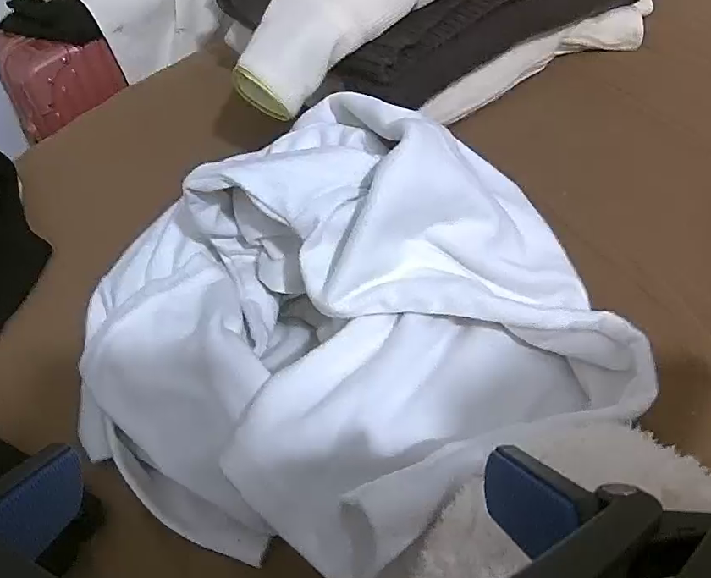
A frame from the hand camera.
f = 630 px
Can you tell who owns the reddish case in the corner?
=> No, the photo doesn't show who owns it.
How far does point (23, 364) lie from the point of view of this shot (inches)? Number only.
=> 15.4
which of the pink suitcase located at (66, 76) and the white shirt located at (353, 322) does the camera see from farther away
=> pink suitcase
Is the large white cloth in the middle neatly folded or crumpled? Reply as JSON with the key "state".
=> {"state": "crumpled"}
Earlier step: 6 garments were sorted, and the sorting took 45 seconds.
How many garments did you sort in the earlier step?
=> 6 garments
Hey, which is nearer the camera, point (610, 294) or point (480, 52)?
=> point (610, 294)
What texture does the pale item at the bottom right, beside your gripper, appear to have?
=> It looks fluffy, like soft fleece or fur.
